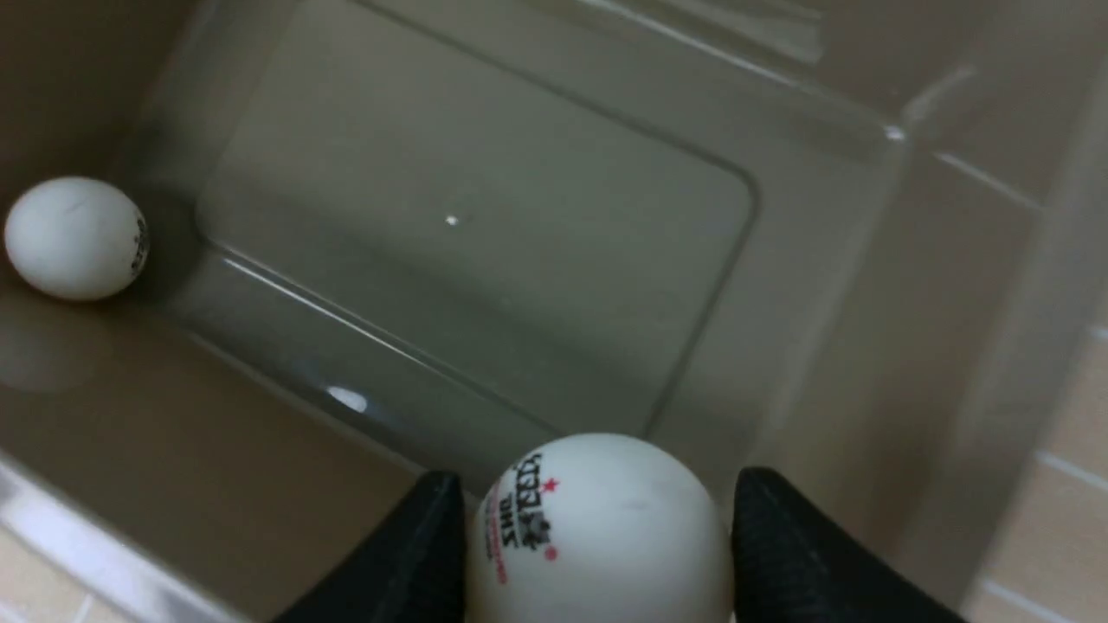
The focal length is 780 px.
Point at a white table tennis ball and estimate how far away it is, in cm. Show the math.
Position in the image: (598, 535)
Opposite edges: (471, 528), (724, 528)
Apparent span = 724 − 471 = 253 px
Actual span ≈ 3.5 cm
Depth = focal length × actual span ÷ apparent span = 780 × 3.5 ÷ 253 = 10.8 cm
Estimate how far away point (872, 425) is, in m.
0.192
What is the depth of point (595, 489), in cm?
10.4
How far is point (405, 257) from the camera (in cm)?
25.8
